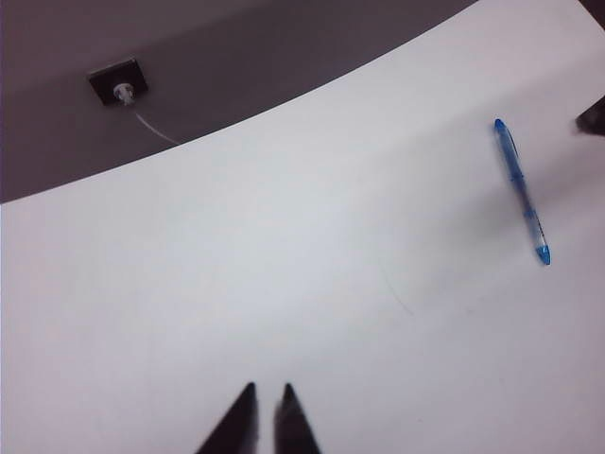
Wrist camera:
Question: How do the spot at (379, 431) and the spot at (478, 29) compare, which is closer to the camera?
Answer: spot at (379, 431)

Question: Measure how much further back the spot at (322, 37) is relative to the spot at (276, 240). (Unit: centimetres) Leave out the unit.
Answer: 50.0

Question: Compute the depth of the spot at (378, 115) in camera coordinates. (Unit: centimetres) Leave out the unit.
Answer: 43.5

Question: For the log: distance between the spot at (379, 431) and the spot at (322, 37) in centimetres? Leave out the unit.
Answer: 77.7

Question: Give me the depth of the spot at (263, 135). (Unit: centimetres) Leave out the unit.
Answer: 41.7

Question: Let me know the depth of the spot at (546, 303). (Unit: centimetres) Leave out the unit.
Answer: 38.6

